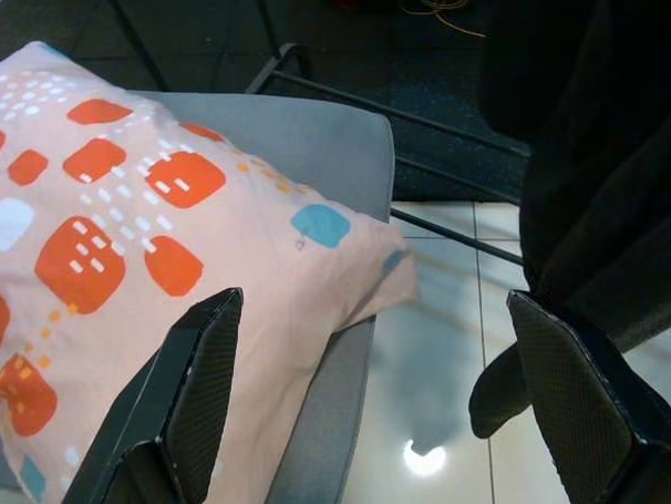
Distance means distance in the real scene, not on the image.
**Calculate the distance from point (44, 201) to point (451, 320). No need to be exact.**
Best guess: 30 inches.

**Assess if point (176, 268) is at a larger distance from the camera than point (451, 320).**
no

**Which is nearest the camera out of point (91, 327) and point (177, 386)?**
The nearer one is point (177, 386).

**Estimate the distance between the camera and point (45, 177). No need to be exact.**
The depth is 18 inches.

